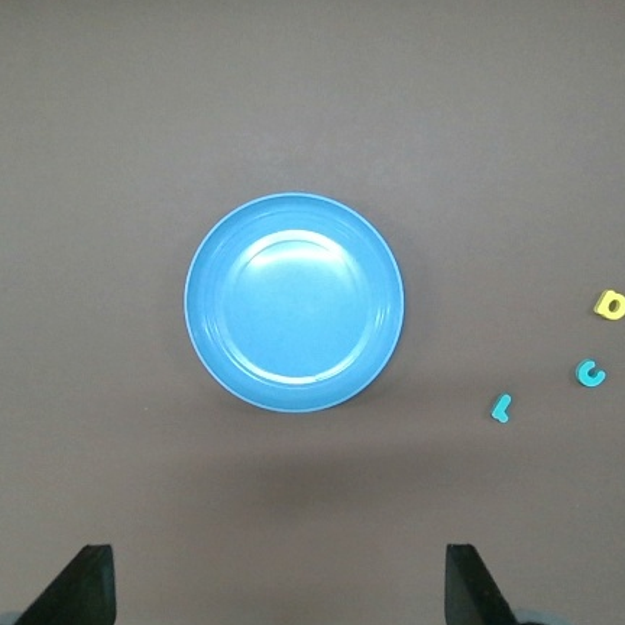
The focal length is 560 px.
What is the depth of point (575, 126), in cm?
50.3
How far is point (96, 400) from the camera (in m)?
0.545
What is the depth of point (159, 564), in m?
0.565
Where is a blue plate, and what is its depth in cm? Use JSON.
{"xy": [294, 284], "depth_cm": 52.3}
